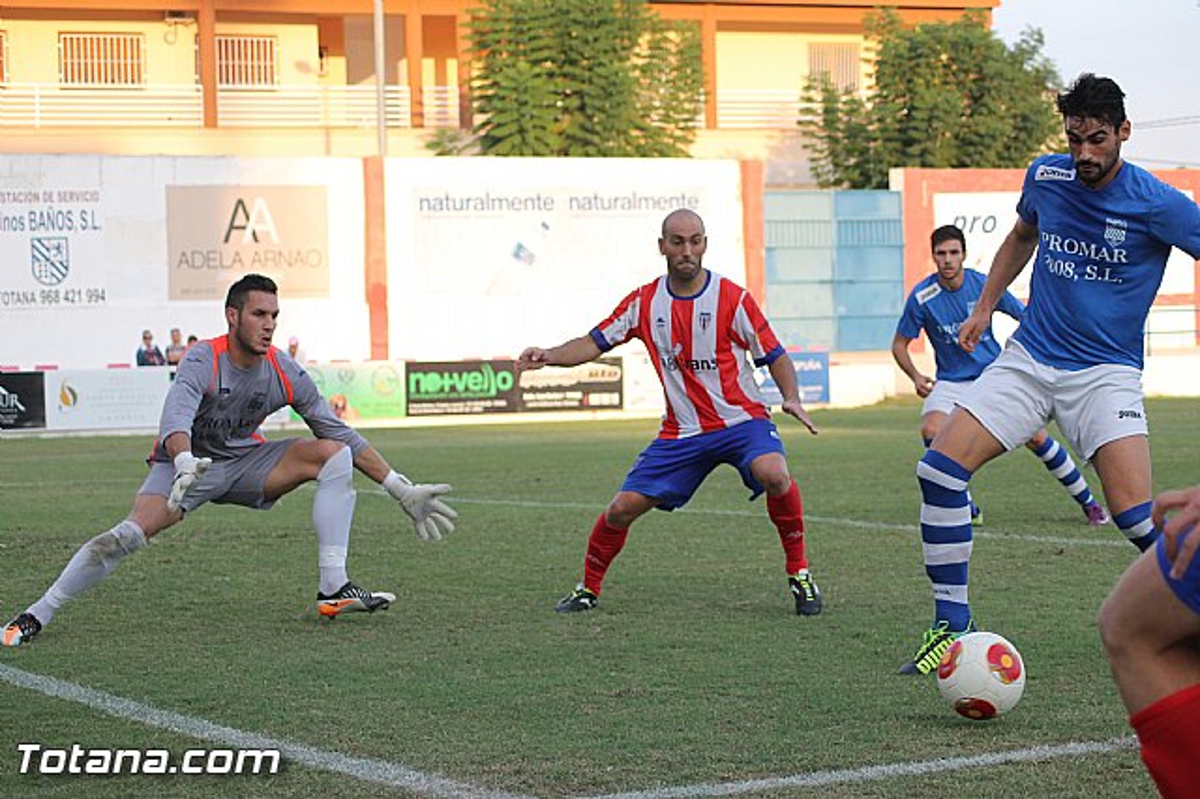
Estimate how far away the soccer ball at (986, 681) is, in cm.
630.1
